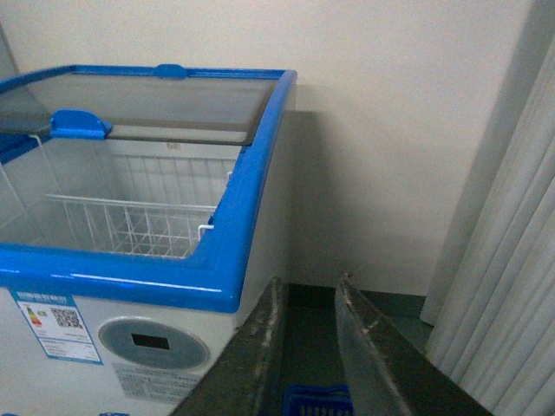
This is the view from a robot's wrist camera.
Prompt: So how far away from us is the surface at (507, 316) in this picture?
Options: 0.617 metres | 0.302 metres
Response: 0.617 metres

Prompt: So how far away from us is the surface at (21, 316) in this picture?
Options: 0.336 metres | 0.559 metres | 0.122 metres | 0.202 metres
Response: 0.336 metres

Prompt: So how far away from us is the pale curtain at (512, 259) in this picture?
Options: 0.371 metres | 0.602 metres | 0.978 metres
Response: 0.602 metres

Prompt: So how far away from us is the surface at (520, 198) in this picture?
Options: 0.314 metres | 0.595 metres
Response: 0.595 metres

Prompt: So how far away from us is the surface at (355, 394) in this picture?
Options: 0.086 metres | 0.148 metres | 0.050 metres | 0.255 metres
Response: 0.086 metres

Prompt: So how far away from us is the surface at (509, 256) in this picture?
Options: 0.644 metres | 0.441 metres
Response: 0.644 metres

